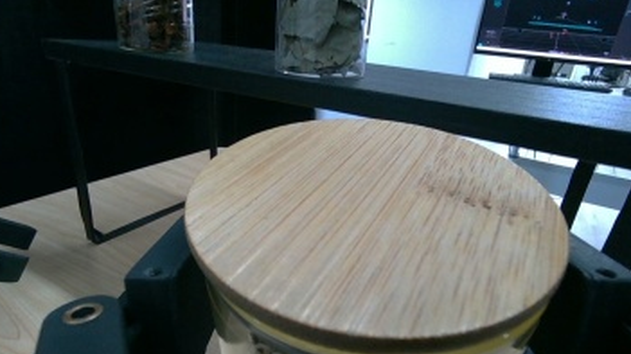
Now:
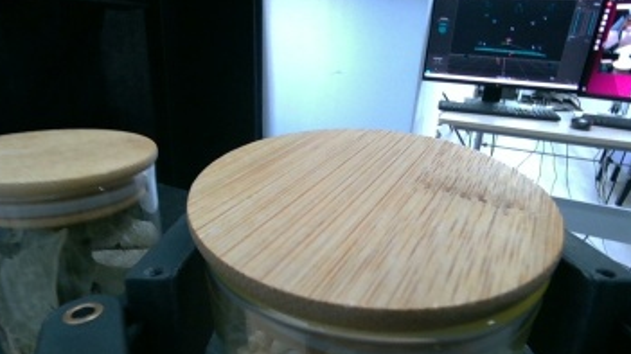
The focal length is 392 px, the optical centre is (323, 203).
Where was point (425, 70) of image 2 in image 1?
[477, 44]
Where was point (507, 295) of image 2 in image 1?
on the gripper
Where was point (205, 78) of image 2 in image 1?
[269, 42]
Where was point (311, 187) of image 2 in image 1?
moved
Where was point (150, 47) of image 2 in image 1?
[223, 10]
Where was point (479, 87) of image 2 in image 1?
[530, 61]
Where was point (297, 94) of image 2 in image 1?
hidden
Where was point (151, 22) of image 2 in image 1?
out of view
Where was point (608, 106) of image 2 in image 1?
out of view
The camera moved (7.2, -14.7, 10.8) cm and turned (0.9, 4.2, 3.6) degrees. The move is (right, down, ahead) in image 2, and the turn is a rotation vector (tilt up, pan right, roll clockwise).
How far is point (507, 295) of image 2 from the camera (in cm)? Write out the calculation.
Same point in image 1: it moves with the camera, so can't triangulate
Depth by eye ≈ 5.5 cm
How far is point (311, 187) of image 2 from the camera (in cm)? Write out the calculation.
Same point in image 1: it moved, so can't triangulate
Depth by eye ≈ 7.9 cm
